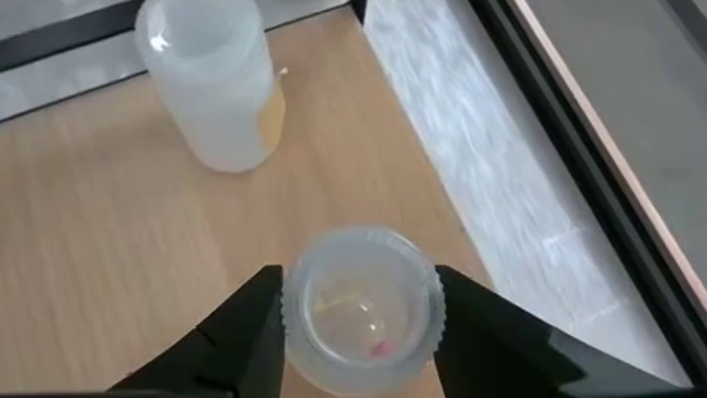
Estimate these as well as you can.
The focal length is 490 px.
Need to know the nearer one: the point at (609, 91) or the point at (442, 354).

the point at (442, 354)

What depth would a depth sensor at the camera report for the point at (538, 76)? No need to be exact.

14 in

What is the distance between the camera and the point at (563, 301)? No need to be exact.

12 in

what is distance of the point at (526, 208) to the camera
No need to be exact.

13 in

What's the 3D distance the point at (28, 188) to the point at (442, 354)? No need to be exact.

6 in

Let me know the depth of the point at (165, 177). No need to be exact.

7 in

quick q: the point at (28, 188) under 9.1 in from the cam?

yep

